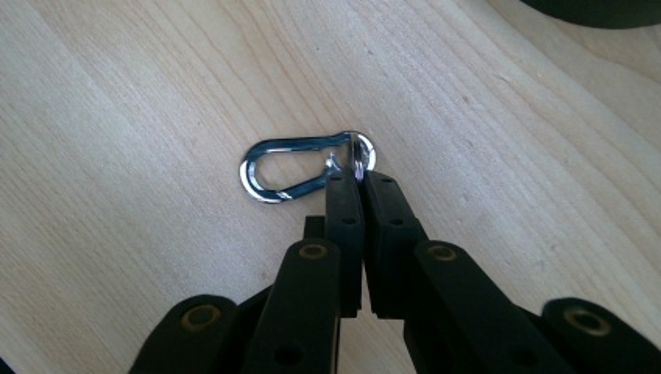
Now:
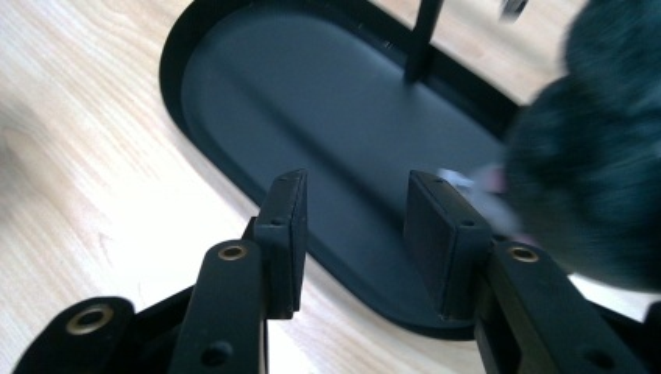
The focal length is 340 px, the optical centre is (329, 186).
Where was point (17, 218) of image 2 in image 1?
out of view
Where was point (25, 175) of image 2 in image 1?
out of view
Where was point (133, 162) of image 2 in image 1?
out of view
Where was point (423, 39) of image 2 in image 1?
out of view
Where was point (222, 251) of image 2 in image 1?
on the gripper
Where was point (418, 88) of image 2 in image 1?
out of view
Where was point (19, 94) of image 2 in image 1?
out of view
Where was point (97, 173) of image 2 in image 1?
out of view
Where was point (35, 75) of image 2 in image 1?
out of view
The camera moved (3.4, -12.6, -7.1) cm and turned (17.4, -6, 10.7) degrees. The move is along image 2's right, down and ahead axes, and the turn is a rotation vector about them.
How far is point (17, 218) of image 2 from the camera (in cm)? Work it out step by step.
Same point in image 1: out of view, so can't triangulate
Depth by eye ≈ 24.4 cm
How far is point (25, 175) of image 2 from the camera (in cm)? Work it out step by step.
Same point in image 1: out of view, so can't triangulate
Depth by eye ≈ 25.2 cm
